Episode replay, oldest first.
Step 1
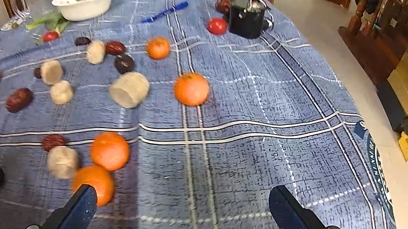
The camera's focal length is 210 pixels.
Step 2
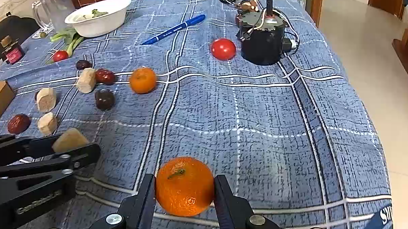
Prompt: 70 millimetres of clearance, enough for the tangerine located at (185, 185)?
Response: yes

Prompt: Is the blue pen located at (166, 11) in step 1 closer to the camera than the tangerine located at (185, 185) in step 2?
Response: no

